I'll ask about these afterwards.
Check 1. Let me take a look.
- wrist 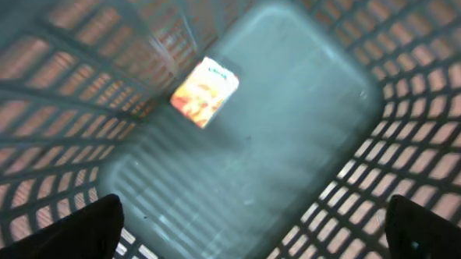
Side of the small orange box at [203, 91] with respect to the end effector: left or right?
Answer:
left
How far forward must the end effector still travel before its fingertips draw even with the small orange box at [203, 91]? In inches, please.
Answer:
about 8.7 in
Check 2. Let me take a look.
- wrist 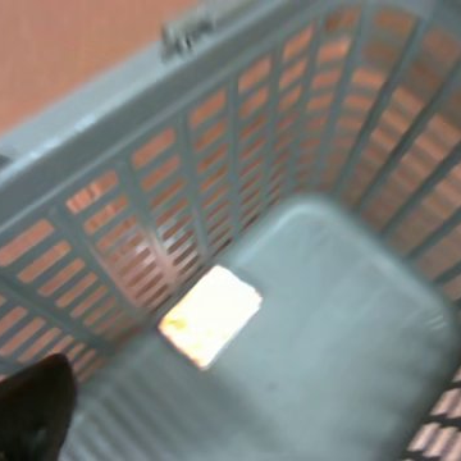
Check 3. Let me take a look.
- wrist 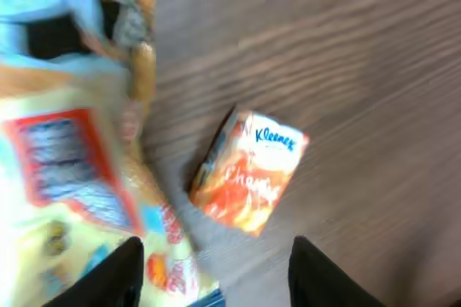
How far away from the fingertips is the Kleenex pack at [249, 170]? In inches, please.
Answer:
about 3.2 in
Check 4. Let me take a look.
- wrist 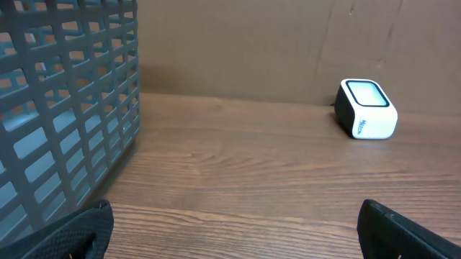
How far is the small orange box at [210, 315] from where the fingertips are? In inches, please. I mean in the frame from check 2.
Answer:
about 11.6 in
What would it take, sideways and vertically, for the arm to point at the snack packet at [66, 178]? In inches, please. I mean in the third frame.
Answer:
2.3 in left / 0.5 in up
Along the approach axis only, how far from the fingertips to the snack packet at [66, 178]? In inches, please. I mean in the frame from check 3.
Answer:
about 1.1 in
